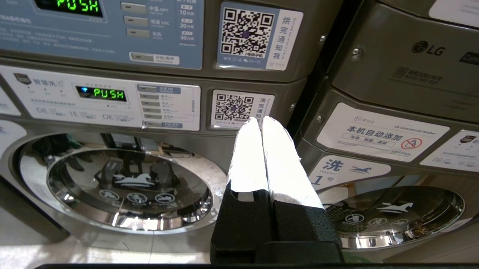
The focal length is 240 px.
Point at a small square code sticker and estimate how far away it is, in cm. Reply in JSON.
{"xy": [234, 107], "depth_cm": 40.8}
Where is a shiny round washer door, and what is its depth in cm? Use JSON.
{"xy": [127, 182], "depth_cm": 61.7}
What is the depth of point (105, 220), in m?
0.75
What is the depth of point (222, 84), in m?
0.37
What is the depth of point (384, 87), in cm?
34.7
